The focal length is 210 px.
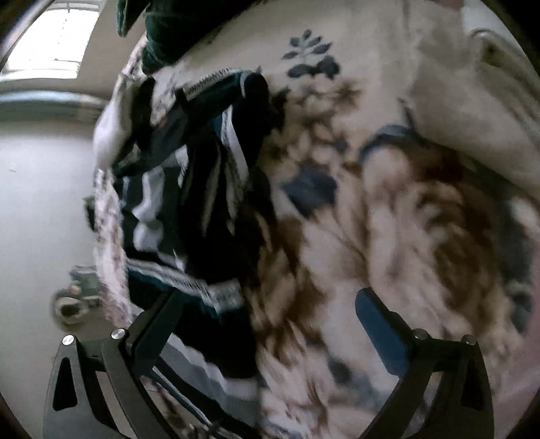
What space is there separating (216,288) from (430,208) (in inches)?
8.51

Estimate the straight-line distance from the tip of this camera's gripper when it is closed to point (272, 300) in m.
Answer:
0.079

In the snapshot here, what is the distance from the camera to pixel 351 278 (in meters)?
0.155

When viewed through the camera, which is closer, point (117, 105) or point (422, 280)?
point (422, 280)

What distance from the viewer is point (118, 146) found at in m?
0.478

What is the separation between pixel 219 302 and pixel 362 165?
195 mm

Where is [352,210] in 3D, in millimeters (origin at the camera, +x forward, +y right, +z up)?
(153, 66, 14)

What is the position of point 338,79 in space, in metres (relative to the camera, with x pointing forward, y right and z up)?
(0.148, 0.065, 0.138)

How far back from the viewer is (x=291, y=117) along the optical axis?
182mm

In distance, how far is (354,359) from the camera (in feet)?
0.483

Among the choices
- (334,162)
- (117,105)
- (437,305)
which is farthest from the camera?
(117,105)

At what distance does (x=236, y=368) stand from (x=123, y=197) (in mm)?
434

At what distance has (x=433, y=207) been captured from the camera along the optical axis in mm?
113

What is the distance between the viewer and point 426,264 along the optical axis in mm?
117

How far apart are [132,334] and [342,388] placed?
19.4cm

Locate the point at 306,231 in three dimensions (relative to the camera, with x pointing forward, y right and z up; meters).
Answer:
(0.178, 0.034, -0.003)

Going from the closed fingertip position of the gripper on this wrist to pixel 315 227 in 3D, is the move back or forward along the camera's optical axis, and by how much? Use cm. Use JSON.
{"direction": "forward", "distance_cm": 4.4}

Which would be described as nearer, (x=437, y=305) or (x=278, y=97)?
(x=437, y=305)

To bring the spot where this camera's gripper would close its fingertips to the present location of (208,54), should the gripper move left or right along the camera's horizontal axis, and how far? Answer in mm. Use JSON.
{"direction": "left", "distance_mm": 109}

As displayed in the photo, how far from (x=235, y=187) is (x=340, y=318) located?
16.0 cm

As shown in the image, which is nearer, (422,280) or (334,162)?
(422,280)

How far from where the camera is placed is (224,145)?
0.193m

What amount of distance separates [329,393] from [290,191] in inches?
8.29

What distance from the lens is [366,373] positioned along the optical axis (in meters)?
0.139

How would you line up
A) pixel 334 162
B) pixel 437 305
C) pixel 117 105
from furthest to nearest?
pixel 117 105 → pixel 334 162 → pixel 437 305

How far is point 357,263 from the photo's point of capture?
0.151 metres

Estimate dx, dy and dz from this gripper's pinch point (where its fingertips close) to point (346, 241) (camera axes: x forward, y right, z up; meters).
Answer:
(0.028, 0.061, 0.026)
